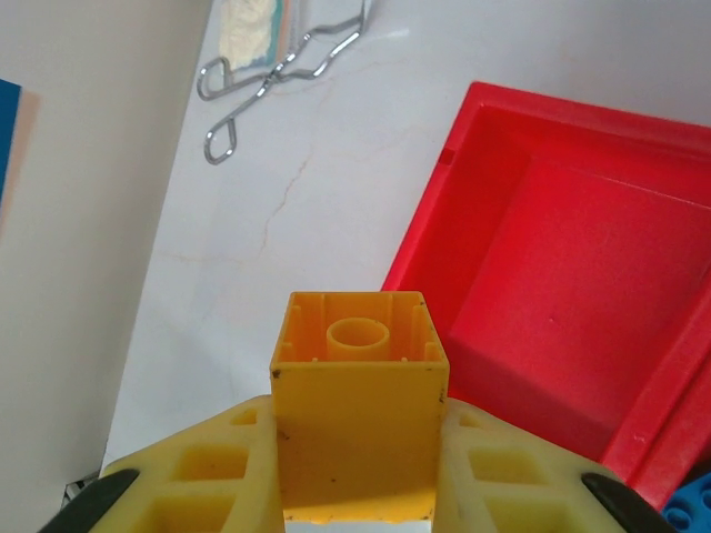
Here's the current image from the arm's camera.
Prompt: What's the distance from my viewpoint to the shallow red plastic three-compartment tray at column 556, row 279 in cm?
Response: 23.8

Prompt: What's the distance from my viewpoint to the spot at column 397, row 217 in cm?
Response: 30.6

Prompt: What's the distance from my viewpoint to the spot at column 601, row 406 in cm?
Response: 22.0

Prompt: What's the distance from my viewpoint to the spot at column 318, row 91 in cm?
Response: 36.1

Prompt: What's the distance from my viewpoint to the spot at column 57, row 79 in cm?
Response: 43.6

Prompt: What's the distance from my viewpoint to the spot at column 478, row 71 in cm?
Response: 27.8

